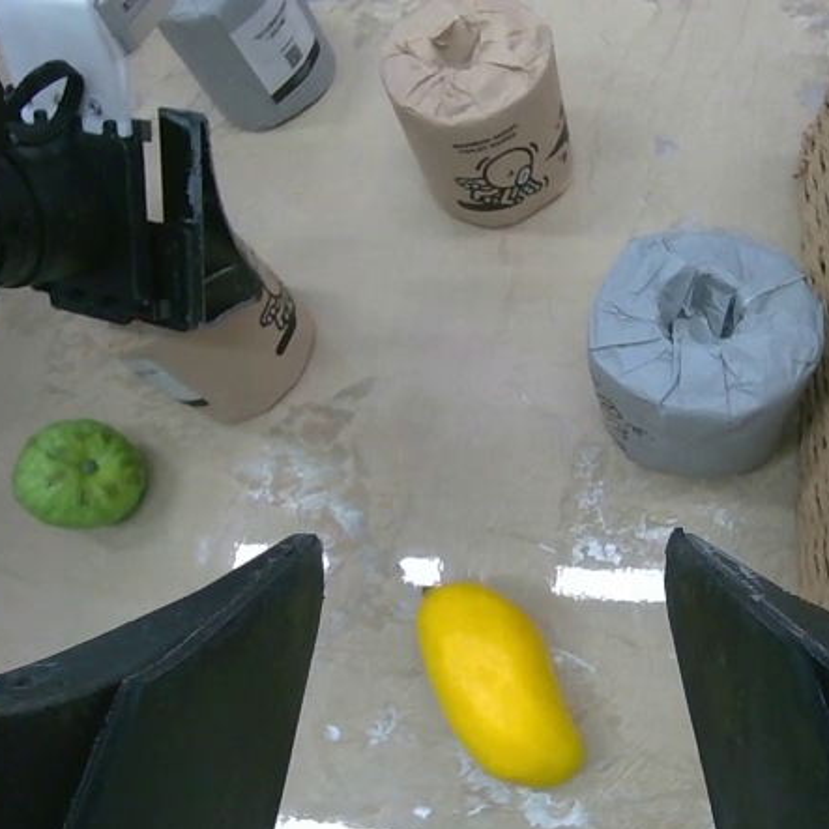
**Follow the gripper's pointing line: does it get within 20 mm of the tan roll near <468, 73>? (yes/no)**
no

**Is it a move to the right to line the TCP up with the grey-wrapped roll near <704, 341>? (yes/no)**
yes

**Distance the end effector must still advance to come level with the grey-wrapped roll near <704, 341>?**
18 cm

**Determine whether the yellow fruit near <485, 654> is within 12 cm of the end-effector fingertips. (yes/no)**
no

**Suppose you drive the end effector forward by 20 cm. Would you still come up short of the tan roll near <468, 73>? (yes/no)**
yes

